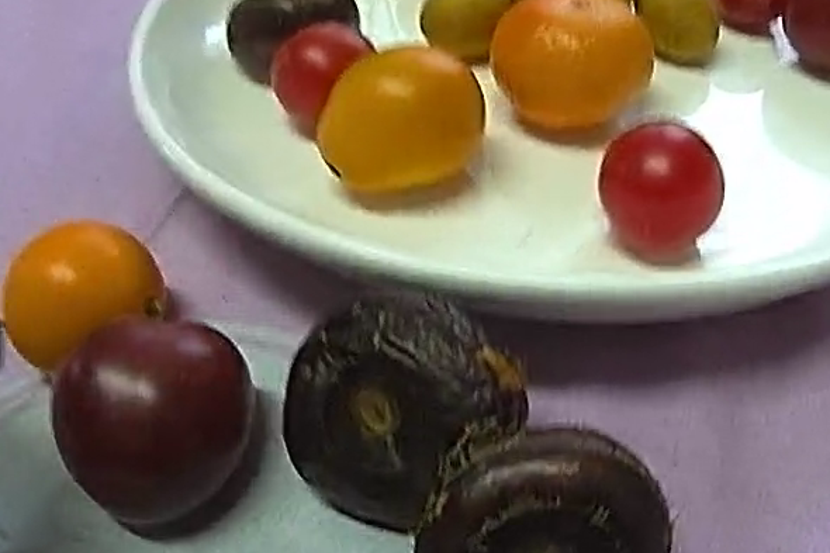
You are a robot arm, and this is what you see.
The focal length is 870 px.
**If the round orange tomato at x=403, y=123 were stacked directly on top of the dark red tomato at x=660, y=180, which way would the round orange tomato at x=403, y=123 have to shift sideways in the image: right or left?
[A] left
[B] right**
B

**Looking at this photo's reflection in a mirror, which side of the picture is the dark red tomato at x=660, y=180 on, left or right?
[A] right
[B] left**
B

